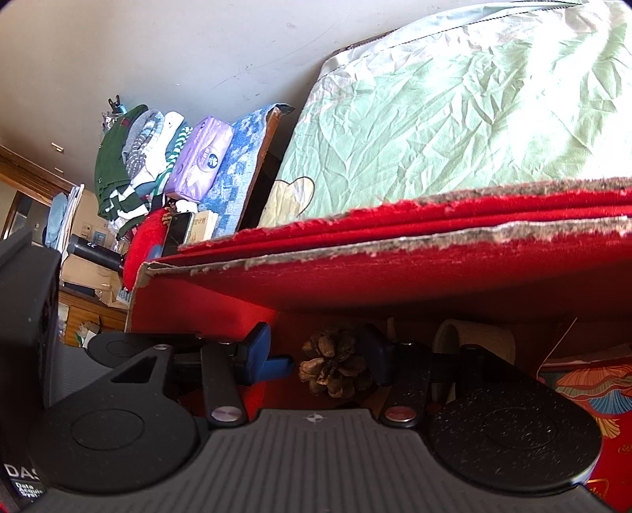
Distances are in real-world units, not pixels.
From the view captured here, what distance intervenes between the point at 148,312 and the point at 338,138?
245 millimetres

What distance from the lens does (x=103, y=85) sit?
1.812ft

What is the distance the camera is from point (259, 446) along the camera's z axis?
0.047m

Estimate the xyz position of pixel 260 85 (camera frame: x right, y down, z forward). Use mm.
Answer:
(-113, -345, 518)

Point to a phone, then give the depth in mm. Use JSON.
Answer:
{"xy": [178, 233], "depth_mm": 441}

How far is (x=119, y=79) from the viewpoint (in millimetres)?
530

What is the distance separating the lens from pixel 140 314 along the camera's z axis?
6.34 inches

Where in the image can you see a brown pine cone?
(332,365)

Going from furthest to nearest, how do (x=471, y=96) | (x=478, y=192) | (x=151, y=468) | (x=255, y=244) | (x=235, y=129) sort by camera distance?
(x=235, y=129)
(x=471, y=96)
(x=255, y=244)
(x=478, y=192)
(x=151, y=468)

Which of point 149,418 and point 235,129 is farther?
point 235,129

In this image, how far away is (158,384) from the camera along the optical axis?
2.54 inches

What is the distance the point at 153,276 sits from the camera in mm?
167

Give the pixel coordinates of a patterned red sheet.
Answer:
(585,387)

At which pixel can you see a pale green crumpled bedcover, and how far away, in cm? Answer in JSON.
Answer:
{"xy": [454, 118], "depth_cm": 21.4}

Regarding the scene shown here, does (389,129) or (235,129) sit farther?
(235,129)

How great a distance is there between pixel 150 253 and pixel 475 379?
54.3 cm

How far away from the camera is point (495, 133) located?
0.607 ft

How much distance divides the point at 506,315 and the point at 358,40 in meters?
0.434

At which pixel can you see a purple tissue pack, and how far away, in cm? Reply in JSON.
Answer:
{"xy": [202, 158], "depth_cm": 46.4}

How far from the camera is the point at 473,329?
4.78 inches

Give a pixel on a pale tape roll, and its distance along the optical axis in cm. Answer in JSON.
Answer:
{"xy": [474, 336], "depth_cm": 12.0}

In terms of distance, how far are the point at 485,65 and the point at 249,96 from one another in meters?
0.494

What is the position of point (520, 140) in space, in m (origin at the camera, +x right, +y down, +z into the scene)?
(0.152, -0.086, 0.169)
